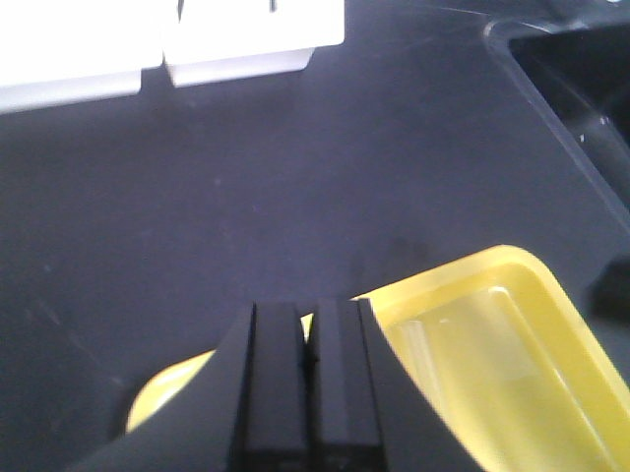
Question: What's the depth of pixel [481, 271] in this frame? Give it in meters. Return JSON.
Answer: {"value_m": 0.384}

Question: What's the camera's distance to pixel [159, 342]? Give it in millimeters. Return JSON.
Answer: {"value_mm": 330}

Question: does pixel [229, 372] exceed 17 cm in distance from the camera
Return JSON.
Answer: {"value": false}

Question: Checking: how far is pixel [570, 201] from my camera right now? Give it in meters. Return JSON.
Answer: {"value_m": 0.487}

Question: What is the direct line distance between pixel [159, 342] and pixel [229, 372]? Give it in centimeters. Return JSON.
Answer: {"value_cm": 26.3}

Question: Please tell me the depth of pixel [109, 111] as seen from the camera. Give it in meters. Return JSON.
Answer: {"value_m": 0.410}

